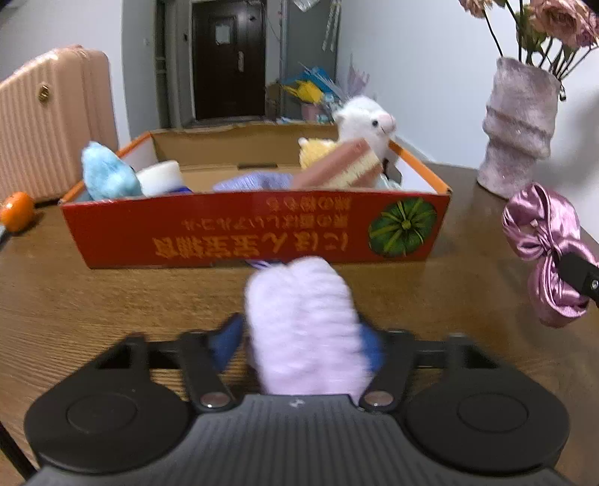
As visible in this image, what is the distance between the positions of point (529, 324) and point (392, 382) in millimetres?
205

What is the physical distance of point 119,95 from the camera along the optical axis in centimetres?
185.6

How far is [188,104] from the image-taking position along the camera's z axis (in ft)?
12.15

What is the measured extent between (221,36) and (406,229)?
183.48 inches

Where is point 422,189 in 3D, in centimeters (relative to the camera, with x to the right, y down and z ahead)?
(11.3, -5.5, 23.4)

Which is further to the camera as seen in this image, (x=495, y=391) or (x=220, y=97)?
(x=220, y=97)

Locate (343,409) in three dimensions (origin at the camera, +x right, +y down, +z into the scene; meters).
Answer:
(0.010, 0.037, 0.056)

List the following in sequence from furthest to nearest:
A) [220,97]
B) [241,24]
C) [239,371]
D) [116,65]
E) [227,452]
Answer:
1. [220,97]
2. [241,24]
3. [116,65]
4. [239,371]
5. [227,452]

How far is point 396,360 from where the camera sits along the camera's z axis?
0.08 meters

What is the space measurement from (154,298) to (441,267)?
244 millimetres

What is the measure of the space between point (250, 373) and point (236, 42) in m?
4.68

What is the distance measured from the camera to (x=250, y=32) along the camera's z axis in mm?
3292

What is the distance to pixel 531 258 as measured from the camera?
6.34 inches

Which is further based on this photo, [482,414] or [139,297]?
[139,297]

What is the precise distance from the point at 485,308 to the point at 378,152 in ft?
0.62

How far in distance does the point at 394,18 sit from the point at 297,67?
149.6 centimetres

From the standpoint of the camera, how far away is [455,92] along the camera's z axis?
0.75 meters

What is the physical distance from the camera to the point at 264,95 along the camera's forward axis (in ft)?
13.15

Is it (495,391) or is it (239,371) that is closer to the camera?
(495,391)

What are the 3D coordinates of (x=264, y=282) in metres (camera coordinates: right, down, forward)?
(-0.017, 0.016, 0.138)

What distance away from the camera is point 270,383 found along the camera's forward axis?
10.4cm

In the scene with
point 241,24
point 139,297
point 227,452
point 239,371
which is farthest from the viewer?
point 241,24

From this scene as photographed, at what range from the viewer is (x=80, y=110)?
0.27m
